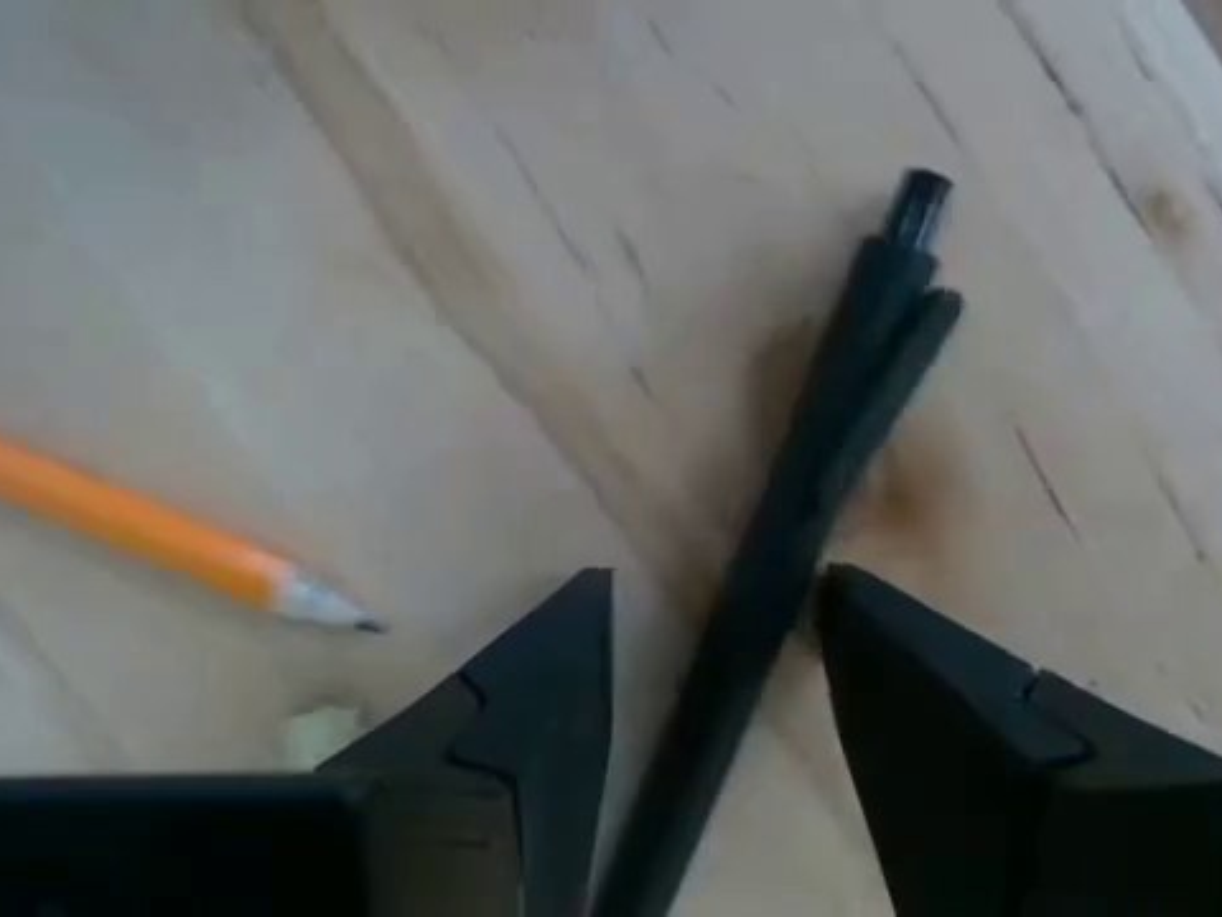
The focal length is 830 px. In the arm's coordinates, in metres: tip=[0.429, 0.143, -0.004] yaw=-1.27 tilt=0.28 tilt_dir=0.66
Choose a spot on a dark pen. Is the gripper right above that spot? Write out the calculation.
Dark pen: at (805, 523)
Spot straight below the gripper: (735, 603)
Error right in the image ≈ 0.009 m
Error up in the image ≈ 0.012 m
Image right, in the arm's axes = (cos(yaw), sin(yaw)) = (cos(-1.27), sin(-1.27)) = (0.296, -0.955)
Image up, in the arm's axes = (-sin(yaw), cos(yaw)) = (0.955, 0.296)
Move = error right × image right + error up × image up = 0.009 × (0.296, -0.955) + 0.012 × (0.955, 0.296) = (0.014, -0.005) m
Goal = tip + move = (0.429, 0.143) + (0.014, -0.005) = (0.443, 0.138) m
Length of the move = √(0.014² + (-0.005)²) = 0.015 m
Lined up (within 0.02 m)? 0.015 < 0.02, so yes
